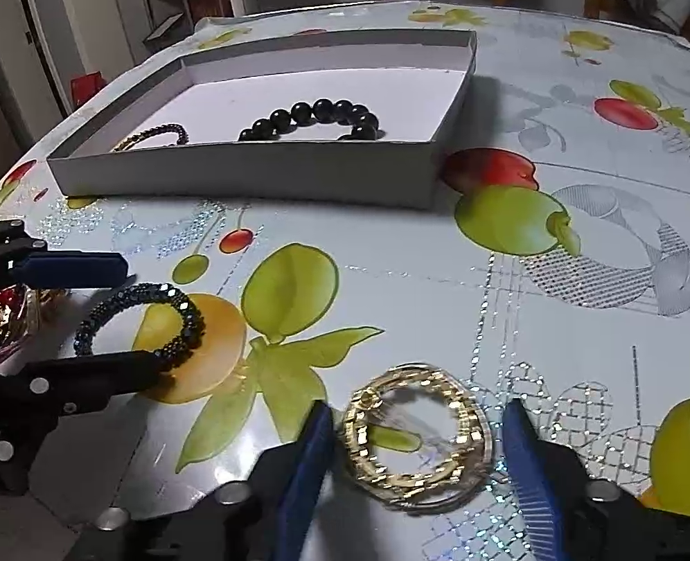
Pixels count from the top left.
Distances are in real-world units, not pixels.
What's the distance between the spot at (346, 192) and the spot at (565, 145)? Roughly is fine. That's roughly 138 mm.
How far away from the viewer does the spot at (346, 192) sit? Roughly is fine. Depth: 204 mm.
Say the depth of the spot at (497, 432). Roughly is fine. Estimated at 118 mm.
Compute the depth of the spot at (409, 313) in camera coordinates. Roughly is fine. Somewhere near 157 mm.
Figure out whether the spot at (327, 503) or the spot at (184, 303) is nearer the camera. Going with the spot at (327, 503).
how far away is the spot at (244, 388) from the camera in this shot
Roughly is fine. The spot at (244, 388) sits about 146 mm away.
